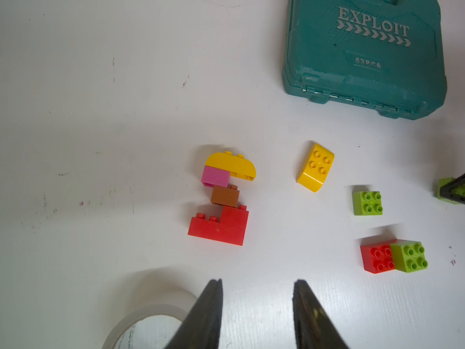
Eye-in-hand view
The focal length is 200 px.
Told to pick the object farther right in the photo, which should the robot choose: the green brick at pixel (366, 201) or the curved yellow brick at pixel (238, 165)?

the green brick

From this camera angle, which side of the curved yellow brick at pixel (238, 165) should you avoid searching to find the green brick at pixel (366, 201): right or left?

left

